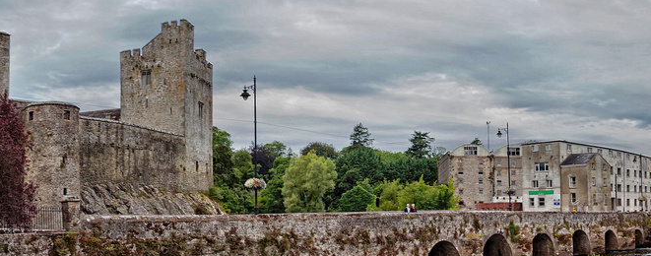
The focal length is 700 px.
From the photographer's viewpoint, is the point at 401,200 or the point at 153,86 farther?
the point at 401,200

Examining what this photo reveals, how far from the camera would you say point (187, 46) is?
5427 cm

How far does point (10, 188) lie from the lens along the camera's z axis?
2202cm

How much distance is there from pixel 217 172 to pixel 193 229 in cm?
3922

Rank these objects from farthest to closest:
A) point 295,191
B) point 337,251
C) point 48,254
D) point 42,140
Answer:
point 295,191
point 42,140
point 337,251
point 48,254

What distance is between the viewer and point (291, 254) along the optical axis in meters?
27.4

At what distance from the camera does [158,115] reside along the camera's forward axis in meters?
54.4

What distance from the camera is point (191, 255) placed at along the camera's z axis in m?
24.4

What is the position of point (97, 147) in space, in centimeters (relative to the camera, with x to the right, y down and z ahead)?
(-1480, 125, 4528)

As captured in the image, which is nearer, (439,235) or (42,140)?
(439,235)

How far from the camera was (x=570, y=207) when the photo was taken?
79.3 metres

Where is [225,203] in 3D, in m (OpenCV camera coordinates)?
(-8.08, 6.05, 56.14)

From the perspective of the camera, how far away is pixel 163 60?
54553mm

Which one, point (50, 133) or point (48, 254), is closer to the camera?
point (48, 254)

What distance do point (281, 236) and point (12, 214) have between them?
9928 mm

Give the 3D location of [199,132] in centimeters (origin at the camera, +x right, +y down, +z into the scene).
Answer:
(-1018, 36, 5638)

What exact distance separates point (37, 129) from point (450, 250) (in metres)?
24.4

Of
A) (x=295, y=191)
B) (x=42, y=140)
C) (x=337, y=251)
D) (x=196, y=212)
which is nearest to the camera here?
(x=337, y=251)

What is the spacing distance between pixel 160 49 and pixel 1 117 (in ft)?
106

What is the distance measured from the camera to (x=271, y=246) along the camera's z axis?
2678 centimetres

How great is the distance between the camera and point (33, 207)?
23.2m

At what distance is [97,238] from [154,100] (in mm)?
33381

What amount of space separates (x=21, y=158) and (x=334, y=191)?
53464 millimetres
